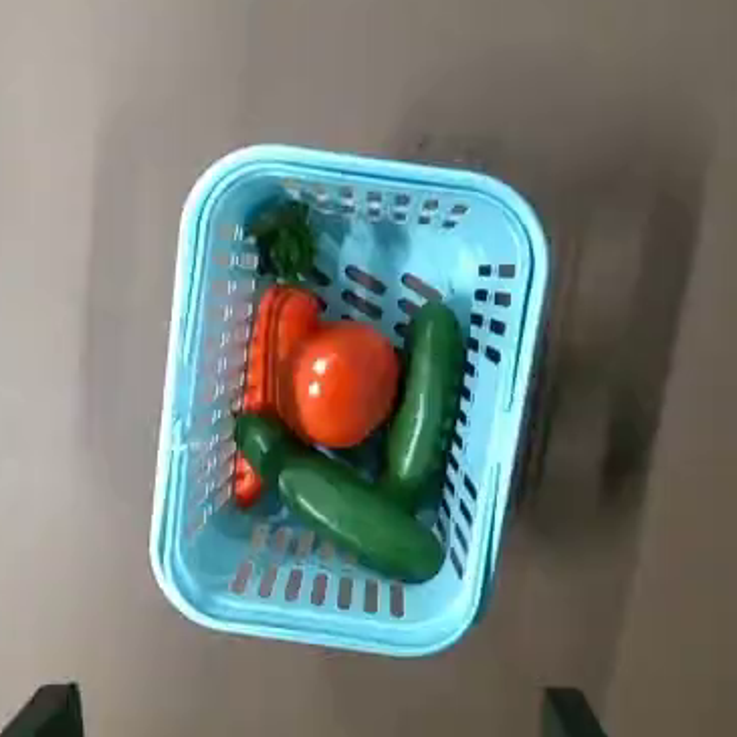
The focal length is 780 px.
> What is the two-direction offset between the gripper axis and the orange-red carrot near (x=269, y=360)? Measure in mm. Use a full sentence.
Move the gripper 56 millimeters to the left and 52 millimeters up.
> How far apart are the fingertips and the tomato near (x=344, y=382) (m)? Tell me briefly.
The tomato near (x=344, y=382) lies roughly 0.362 meters from the fingertips.
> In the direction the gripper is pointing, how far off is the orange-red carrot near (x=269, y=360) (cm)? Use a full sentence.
Measured along the approach axis, the fingertips are short of the orange-red carrot near (x=269, y=360) by 39.5 centimeters.
